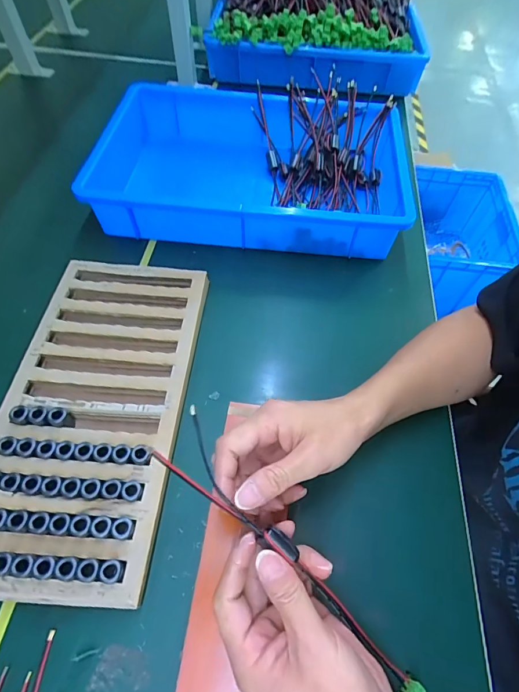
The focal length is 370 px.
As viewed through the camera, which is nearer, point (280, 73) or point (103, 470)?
point (103, 470)

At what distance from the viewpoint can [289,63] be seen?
2.179 feet

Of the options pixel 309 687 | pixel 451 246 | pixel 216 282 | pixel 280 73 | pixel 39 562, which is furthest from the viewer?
pixel 451 246

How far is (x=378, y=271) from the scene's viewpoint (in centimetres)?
51.3

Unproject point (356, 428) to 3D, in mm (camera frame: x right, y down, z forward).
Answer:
(79, 68, 299)

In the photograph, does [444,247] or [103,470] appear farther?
[444,247]

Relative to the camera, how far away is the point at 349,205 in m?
0.565

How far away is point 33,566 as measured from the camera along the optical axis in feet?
0.977

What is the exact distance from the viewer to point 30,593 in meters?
0.297

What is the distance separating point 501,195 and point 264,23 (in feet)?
2.593

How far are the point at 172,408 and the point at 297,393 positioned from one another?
135mm

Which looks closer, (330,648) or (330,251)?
(330,648)

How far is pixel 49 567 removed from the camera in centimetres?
29.7

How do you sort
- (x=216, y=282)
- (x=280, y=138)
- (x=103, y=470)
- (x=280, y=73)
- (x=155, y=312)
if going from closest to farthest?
(x=103, y=470) → (x=155, y=312) → (x=216, y=282) → (x=280, y=138) → (x=280, y=73)

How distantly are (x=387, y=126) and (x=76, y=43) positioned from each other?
2.165 ft

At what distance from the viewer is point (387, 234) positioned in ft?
1.545

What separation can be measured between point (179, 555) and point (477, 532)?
0.270 meters

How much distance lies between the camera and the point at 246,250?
0.522 m

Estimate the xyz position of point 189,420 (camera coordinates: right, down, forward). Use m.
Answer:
(-0.073, 0.079, 0.393)

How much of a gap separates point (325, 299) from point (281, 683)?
15.41 inches

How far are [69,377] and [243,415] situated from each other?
18.6 centimetres

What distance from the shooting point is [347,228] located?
466mm

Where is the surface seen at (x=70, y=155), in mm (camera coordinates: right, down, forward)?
(-388, -390, 798)
